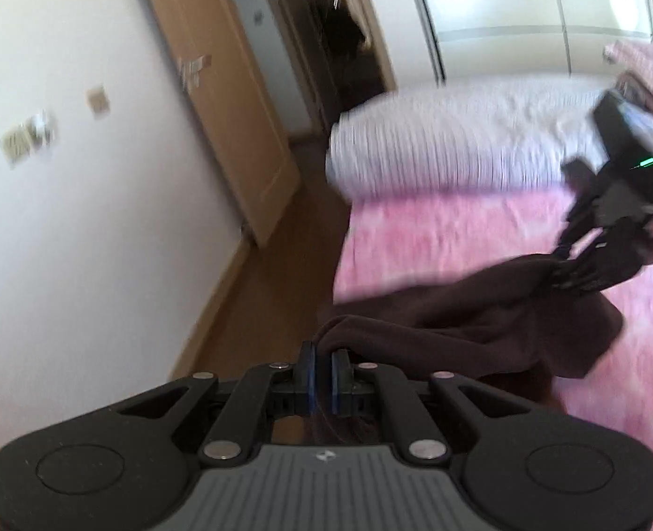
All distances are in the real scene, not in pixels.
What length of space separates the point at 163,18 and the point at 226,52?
56.2cm

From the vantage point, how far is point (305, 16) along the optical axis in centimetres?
265.2

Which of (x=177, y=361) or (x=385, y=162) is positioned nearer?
(x=385, y=162)

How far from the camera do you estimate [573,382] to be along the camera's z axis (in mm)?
318

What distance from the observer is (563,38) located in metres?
1.397

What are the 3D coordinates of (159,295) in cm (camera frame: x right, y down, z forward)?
(-61.6, 11.0, 118.2)

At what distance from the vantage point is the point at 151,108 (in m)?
1.209

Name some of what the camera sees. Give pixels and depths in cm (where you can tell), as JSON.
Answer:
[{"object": "dark brown garment", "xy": [474, 326]}, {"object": "wooden door", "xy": [220, 118], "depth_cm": 159.6}, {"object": "pink bed cover", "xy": [426, 226], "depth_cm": 64.0}, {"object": "white pillow", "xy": [450, 152], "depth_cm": 65.9}]

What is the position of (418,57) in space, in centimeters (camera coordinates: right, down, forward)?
(54.1, -123.2, 174.6)

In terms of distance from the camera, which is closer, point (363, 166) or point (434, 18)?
point (363, 166)

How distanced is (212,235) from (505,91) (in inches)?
52.58

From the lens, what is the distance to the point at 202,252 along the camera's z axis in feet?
4.833

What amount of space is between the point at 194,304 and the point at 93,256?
0.520 m

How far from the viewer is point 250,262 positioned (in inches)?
68.53

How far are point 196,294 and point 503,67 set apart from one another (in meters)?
2.091

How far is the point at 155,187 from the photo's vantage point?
4.032ft

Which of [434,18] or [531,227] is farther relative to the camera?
[434,18]

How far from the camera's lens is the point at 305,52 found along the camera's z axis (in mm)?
2737
